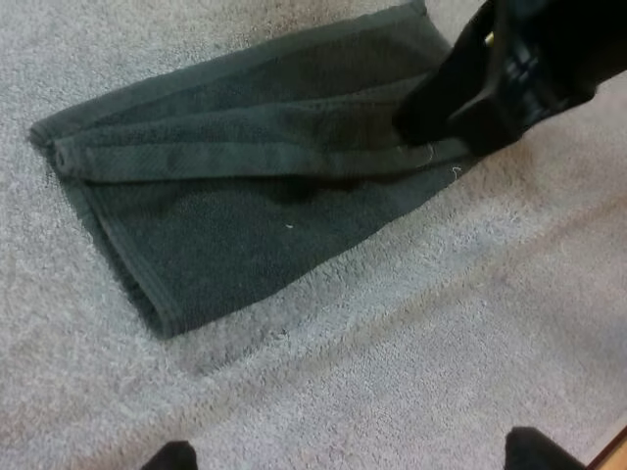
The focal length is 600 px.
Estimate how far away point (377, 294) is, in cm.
33.1
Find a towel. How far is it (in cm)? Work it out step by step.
Position in the image: (218, 176)
Edge pixels: (225, 56), (310, 269)
Size in pixels = √((310 - 225)² + (269 - 56)²) = 229 px
Real size ≈ 12.7 cm
Distance = focal length · real size / size in pixels = 600 · 12.7 / 229 = 33.3 cm
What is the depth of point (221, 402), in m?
0.28
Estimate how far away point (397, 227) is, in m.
0.35
